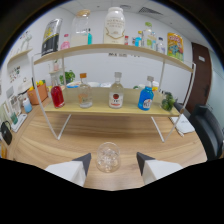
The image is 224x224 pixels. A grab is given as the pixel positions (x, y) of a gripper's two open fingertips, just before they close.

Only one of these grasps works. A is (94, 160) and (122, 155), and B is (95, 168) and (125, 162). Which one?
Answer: A

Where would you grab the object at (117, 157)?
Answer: [[93, 158], [123, 159]]

